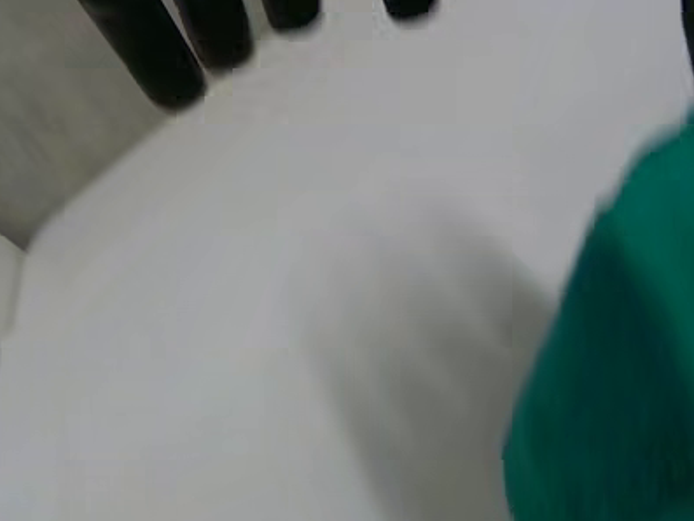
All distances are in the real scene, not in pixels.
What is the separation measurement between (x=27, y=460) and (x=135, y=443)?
0.10 metres

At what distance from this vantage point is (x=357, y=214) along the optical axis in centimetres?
38.2

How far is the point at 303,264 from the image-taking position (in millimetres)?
381

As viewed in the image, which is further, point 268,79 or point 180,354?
point 268,79

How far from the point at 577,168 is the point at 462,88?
11.3cm

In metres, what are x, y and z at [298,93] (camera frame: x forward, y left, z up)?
(0.533, 0.038, 0.131)

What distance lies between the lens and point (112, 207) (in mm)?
615

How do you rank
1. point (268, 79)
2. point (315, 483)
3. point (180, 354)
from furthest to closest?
point (268, 79), point (180, 354), point (315, 483)

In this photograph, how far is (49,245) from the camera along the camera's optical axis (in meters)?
0.66

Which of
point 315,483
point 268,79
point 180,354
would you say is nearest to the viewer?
point 315,483

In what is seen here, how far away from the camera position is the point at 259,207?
0.45 metres

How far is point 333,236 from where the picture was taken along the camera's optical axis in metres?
0.38

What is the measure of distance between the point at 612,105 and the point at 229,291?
9.24 inches

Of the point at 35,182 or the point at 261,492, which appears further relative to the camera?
the point at 35,182

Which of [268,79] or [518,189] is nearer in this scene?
[518,189]

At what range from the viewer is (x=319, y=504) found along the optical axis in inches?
11.16

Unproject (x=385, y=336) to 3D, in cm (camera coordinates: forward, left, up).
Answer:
(31.8, -1.8, -3.4)

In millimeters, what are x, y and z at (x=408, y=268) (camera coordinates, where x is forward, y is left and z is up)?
(336, -30, -3)

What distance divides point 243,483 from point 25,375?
25.7 cm

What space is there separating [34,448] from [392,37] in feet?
1.17

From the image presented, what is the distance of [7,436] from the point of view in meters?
0.45

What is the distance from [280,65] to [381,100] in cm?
18.4

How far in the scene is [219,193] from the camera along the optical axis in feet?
1.64
